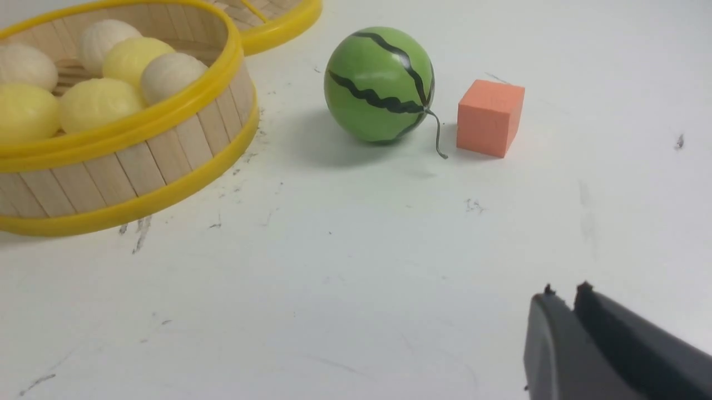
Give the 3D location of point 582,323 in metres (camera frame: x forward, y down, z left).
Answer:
(0.097, 0.022, -0.042)

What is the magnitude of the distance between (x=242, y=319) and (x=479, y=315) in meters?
0.126

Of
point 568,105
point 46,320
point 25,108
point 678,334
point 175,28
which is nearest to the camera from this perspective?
point 678,334

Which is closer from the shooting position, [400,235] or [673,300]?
[673,300]

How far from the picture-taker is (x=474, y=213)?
0.312 metres

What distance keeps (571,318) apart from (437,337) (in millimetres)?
164

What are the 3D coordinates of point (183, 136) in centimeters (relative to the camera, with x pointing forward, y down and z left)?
(32.3, -4.6, 11.7)

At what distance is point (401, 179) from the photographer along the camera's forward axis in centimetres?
34.0

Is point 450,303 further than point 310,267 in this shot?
No

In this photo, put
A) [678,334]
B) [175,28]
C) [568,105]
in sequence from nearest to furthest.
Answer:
[678,334], [568,105], [175,28]

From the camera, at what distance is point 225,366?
254mm

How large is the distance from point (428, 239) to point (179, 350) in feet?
0.490

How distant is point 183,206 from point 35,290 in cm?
9.7

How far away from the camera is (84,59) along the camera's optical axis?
1.321ft

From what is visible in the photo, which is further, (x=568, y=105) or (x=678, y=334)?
(x=568, y=105)

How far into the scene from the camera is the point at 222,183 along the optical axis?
1.161 feet

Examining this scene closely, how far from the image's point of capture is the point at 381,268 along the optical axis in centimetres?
28.9

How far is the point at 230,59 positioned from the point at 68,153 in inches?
4.71

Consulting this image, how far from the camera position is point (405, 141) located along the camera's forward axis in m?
0.369

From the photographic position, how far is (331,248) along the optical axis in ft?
0.995

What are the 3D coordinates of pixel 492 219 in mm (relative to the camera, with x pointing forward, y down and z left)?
(308, 6, -76)

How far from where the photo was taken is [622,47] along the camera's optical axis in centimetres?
43.3

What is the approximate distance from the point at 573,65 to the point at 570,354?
1.268 feet
